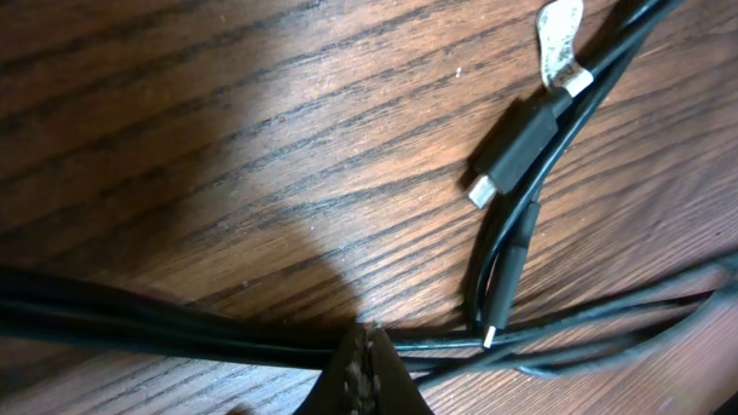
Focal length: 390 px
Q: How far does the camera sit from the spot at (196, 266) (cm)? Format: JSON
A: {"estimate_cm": 7.4}
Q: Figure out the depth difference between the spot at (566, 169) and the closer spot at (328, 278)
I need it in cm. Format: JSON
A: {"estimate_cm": 2.3}
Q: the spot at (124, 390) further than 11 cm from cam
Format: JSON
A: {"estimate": false}
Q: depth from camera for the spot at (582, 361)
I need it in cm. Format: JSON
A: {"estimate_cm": 17.5}
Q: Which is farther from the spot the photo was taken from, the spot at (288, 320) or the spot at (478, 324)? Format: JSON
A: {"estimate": "spot at (478, 324)"}
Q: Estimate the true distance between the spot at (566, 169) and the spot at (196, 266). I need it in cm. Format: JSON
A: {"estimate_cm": 10.0}
